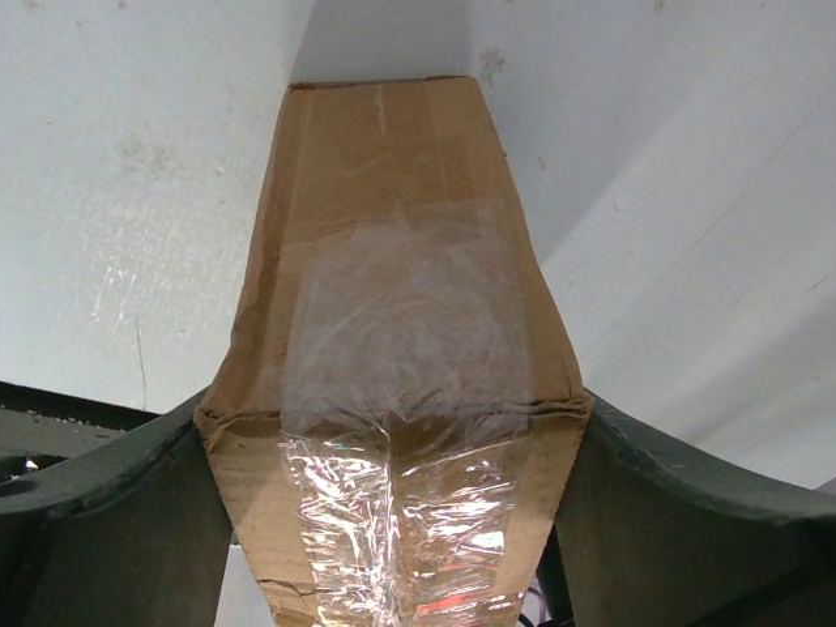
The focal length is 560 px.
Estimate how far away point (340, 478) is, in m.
0.11
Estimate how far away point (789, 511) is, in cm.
5.8
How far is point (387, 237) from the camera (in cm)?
14.3
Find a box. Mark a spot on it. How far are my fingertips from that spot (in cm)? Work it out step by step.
Where the fingertips would meet: at (396, 381), depth: about 14.9 cm
Box: at (396, 408), depth: about 10.5 cm
Ahead = object depth - fingertip depth = 10.5 - 14.9 = -4.4 cm
Right of the fingertips: about 0.1 cm
Down from the fingertips: about 0.0 cm
Total distance = sqrt(ahead^2 + right^2 + down^2) = sqrt((-4.4)^2 + 0.1^2 + 0.0^2) = 4.4 cm
